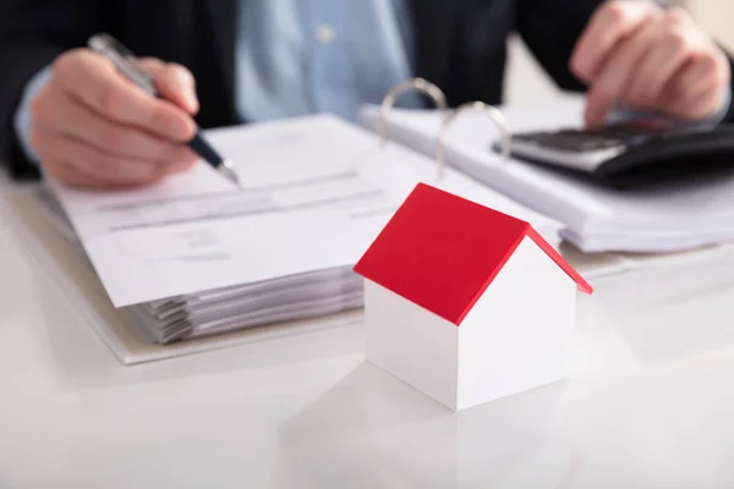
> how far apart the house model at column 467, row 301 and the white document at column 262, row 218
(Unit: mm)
Best guess: 184 mm.
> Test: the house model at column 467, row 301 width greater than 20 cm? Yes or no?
no
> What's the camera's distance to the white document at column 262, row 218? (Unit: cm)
The white document at column 262, row 218 sits about 68.2 cm away.
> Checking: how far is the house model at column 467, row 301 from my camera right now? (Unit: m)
Depth: 0.531 m.
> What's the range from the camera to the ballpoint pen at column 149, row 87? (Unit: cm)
Close to 74.8 cm.
